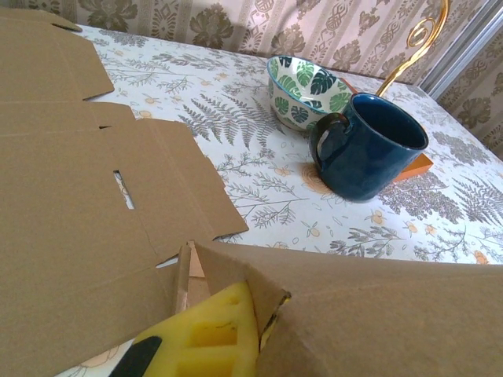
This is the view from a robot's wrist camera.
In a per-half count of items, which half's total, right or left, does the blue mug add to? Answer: Right
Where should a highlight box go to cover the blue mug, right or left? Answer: Right
